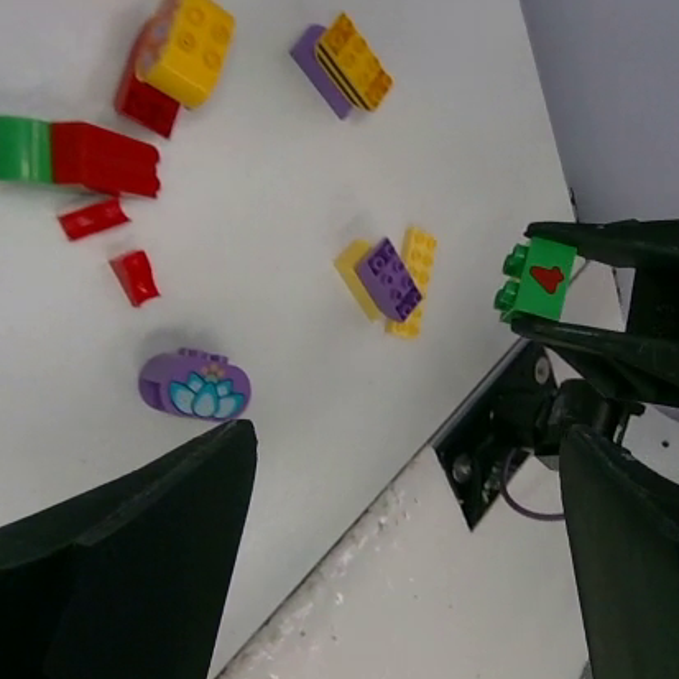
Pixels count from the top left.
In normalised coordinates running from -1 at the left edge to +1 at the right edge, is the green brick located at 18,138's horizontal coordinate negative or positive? negative
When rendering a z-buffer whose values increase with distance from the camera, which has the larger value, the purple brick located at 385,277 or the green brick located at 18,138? the purple brick
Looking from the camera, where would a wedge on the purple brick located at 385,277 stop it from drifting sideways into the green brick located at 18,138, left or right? left
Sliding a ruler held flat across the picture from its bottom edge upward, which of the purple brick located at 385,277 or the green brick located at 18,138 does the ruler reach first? the purple brick
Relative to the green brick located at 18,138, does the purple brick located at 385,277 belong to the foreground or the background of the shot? the background
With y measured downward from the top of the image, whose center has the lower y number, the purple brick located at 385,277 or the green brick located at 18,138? the green brick
